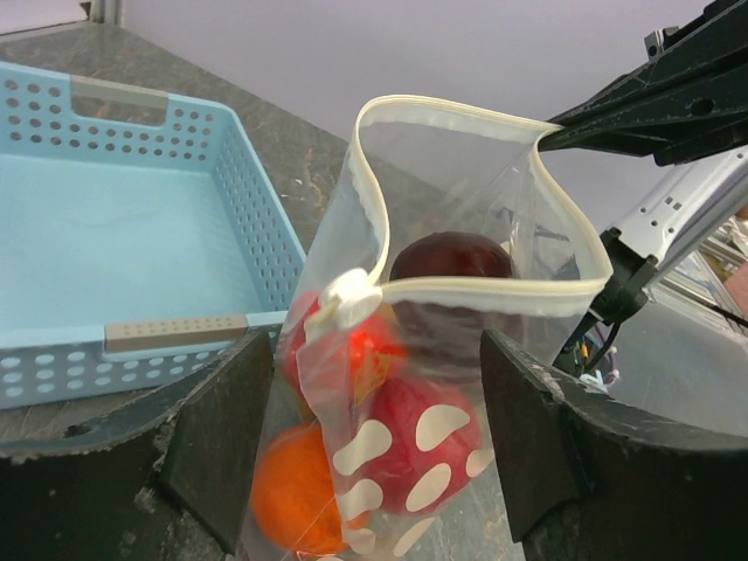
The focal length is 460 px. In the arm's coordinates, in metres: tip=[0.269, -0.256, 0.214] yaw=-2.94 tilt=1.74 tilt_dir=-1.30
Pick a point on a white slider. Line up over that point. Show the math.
White slider: at (345, 299)
Where the gripper would land: (354, 372)
Error right in the picture ~ -0.013 m
Error up in the picture ~ 0.001 m
Picture right, in the arm's axes = (cos(yaw), sin(yaw)) = (cos(-2.94), sin(-2.94)) = (-0.980, -0.200)
Picture up, in the arm's axes = (-sin(yaw), cos(yaw)) = (0.200, -0.980)
Move = error right * picture right + error up * picture up = -0.013 * (-0.980, -0.200) + 0.001 * (0.200, -0.980) = (0.013, 0.002) m
Target = tip + move = (0.269, -0.256) + (0.013, 0.002) = (0.282, -0.254) m
Distance to move = sqrt(0.013**2 + 0.002**2) = 0.013 m
Already lined up (within 0.02 m)? 0.013 < 0.02, so yes
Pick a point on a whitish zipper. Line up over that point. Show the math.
Whitish zipper: at (378, 205)
Where the gripper would land: (354, 372)
Error right in the picture ~ -0.010 m, ignoring height (the point only appears right of the landing spot because of the viewpoint)
Error up in the picture ~ 0.030 m
Picture right, in the arm's axes = (cos(yaw), sin(yaw)) = (cos(-2.94), sin(-2.94)) = (-0.980, -0.200)
Picture up, in the arm's axes = (-sin(yaw), cos(yaw)) = (0.200, -0.980)
Move = error right * picture right + error up * picture up = -0.010 * (-0.980, -0.200) + 0.030 * (0.200, -0.980) = (0.016, -0.027) m
Target = tip + move = (0.269, -0.256) + (0.016, -0.027) = (0.285, -0.283) m
Distance to move = sqrt(0.016**2 + (-0.027)**2) = 0.031 m
Already lined up (within 0.02 m)? 0.031 >= 0.02, so no
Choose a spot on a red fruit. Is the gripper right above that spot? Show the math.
Red fruit: at (422, 450)
Where the gripper would land: (354, 372)
Error right in the picture ~ 0.043 m
Error up in the picture ~ -0.003 m
Picture right, in the arm's axes = (cos(yaw), sin(yaw)) = (cos(-2.94), sin(-2.94)) = (-0.980, -0.200)
Picture up, in the arm's axes = (-sin(yaw), cos(yaw)) = (0.200, -0.980)
Move = error right * picture right + error up * picture up = 0.043 * (-0.980, -0.200) + (-0.003) * (0.200, -0.980) = (-0.043, -0.006) m
Target = tip + move = (0.269, -0.256) + (-0.043, -0.006) = (0.226, -0.262) m
Distance to move = sqrt((-0.043)**2 + (-0.006)**2) = 0.043 m
Lined up (within 0.02 m)? 0.043 >= 0.02, so no
